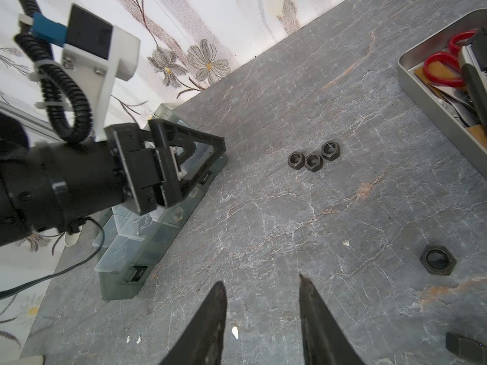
Query: In the camera image, which side of the black nut seen at [439, 262], left or right, is the one nearer the gripper?
Result: left
Query: If this photo were mirrored horizontally, on which side of the gripper would the black nut seen at [439, 262] appear, left or right?
Result: left
